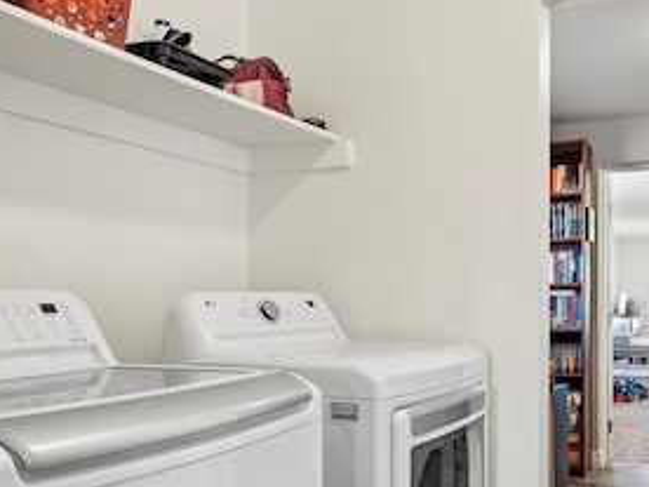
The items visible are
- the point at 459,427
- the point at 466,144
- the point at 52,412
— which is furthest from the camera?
the point at 466,144

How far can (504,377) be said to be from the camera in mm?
2065

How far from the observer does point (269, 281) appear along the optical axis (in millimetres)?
2557

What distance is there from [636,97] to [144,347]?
328 centimetres

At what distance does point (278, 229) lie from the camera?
2.55 m

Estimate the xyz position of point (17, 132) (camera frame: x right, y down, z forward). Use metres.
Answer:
(-0.70, -0.25, 1.90)

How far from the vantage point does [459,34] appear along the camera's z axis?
87.8 inches

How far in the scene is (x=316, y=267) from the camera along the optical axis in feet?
8.07

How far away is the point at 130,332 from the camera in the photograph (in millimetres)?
2148

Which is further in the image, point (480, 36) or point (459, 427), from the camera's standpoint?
point (480, 36)

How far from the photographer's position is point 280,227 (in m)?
2.54

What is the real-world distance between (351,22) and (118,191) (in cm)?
94

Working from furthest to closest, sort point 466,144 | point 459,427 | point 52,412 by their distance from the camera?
point 466,144, point 459,427, point 52,412

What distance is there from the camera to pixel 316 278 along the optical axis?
245 cm

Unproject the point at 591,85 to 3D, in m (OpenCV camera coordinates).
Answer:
(1.53, -0.90, 3.96)

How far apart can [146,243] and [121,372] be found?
771 mm

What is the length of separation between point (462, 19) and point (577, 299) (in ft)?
8.27

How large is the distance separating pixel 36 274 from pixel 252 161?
0.90 m

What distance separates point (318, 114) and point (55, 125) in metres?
0.85

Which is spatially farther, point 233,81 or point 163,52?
point 233,81

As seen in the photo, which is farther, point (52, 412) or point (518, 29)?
point (518, 29)

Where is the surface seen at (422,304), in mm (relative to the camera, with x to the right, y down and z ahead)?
(315, 194, 2239)

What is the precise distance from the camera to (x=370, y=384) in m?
1.53
